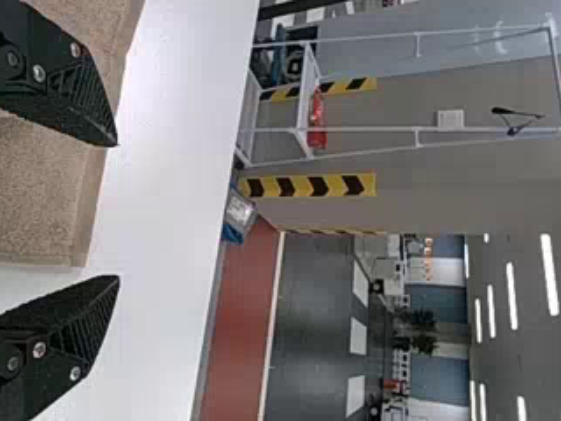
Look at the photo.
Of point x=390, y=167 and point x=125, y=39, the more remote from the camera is point x=390, y=167.
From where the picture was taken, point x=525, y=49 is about 203 centimeters away.
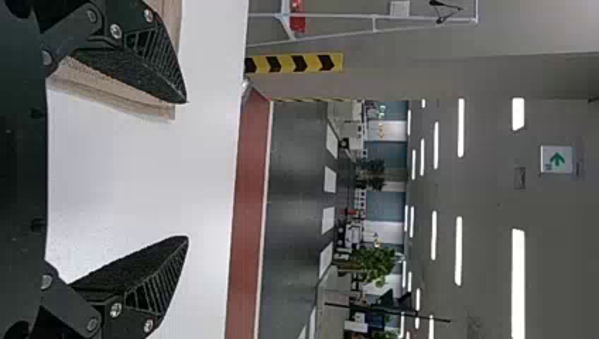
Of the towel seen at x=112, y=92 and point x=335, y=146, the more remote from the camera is point x=335, y=146.
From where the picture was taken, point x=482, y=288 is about 457 centimeters away.
